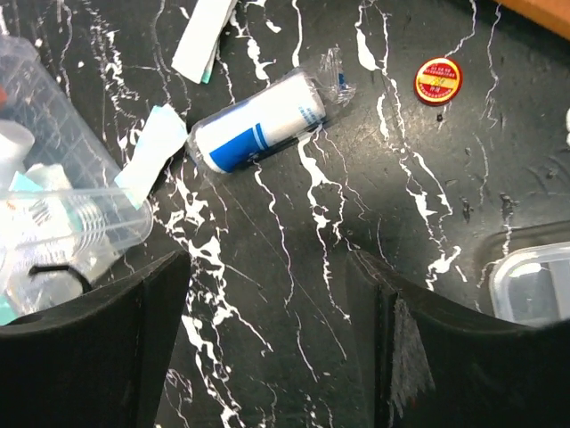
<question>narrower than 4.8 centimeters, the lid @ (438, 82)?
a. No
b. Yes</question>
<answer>b</answer>
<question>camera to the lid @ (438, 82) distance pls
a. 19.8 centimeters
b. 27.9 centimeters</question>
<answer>a</answer>
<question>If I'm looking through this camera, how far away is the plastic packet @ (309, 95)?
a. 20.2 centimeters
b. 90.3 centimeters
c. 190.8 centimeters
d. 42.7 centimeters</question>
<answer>a</answer>
